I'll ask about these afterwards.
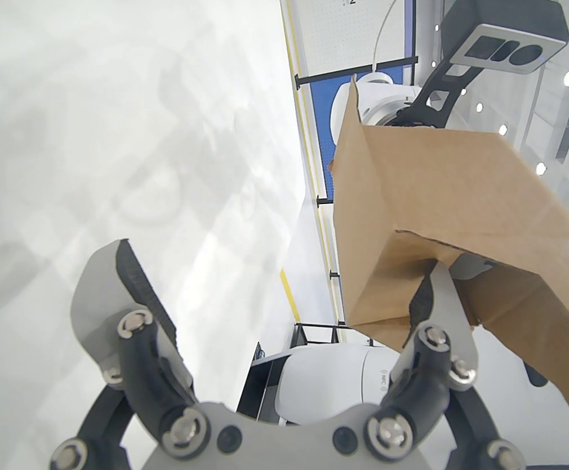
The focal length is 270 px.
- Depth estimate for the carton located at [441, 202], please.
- 10.7 centimeters
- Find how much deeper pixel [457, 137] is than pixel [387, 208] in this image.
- 3.3 centimeters
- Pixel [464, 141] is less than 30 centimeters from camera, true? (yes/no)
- yes
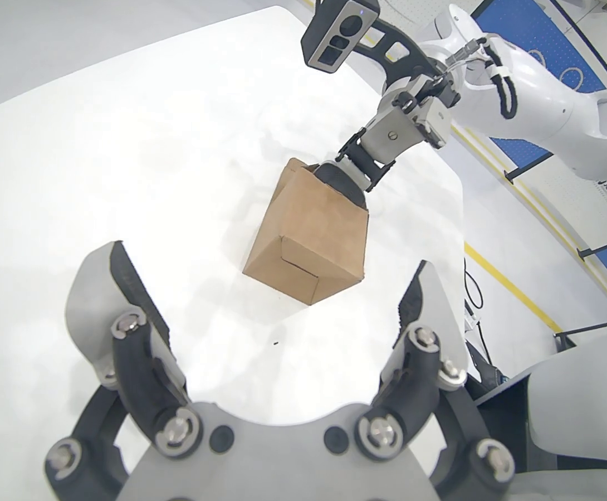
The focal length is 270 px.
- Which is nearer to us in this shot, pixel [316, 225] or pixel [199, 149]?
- pixel [316, 225]
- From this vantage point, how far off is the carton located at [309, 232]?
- 21.6 centimeters
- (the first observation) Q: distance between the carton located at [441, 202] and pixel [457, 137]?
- 5.7 centimeters
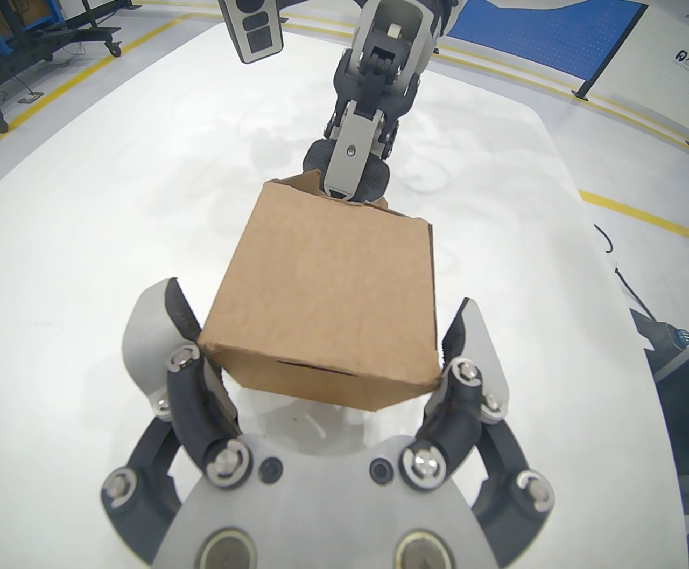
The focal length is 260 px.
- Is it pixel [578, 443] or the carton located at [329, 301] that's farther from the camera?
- pixel [578, 443]
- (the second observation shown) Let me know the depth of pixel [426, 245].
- 46.8 centimeters
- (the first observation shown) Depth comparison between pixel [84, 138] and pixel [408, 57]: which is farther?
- pixel [408, 57]
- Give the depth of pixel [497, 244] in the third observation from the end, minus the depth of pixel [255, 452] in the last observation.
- 3.5 centimeters
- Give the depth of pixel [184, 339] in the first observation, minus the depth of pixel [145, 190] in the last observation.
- 4.2 centimeters
